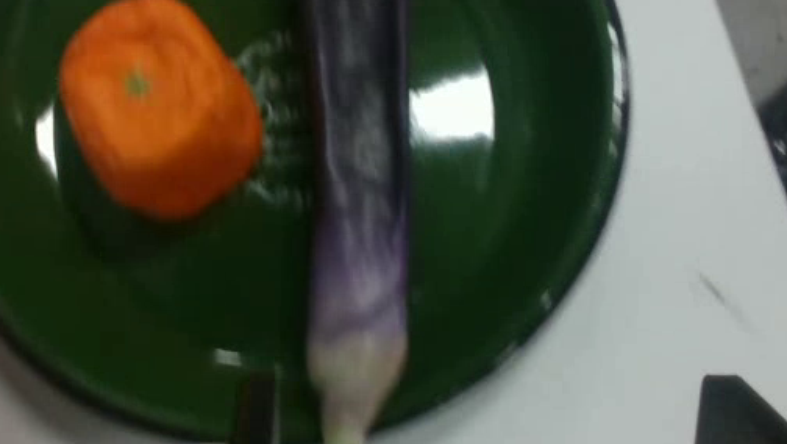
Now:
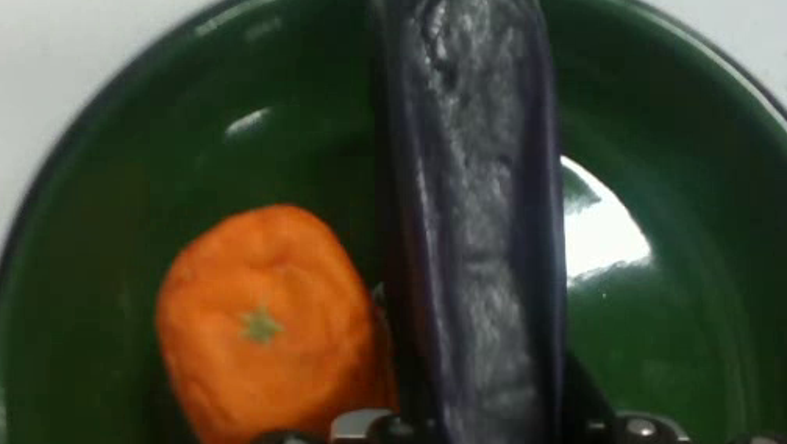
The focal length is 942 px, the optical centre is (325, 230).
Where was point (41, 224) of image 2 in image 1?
out of view
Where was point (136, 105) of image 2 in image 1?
out of view
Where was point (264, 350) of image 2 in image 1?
[140, 101]
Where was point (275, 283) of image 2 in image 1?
[146, 51]
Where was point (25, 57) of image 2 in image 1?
out of view
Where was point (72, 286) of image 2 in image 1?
out of view
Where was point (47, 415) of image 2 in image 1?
out of view
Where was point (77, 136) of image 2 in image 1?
out of view
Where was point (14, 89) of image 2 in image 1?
out of view
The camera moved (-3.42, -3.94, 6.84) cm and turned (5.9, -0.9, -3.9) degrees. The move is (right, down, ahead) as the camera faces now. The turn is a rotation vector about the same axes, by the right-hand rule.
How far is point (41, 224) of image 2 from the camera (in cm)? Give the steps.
Same point in image 1: out of view, so can't triangulate
Depth: about 24.2 cm
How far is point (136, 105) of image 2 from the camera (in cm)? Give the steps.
Same point in image 1: out of view, so can't triangulate
Depth: about 25.6 cm
